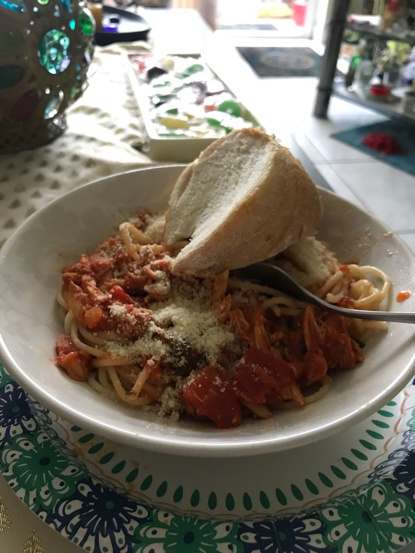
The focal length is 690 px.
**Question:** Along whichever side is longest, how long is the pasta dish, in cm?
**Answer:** roughly 15.0 centimetres

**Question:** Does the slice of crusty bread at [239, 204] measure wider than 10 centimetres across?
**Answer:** no

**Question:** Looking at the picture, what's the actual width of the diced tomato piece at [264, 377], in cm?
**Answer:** roughly 2.7 centimetres

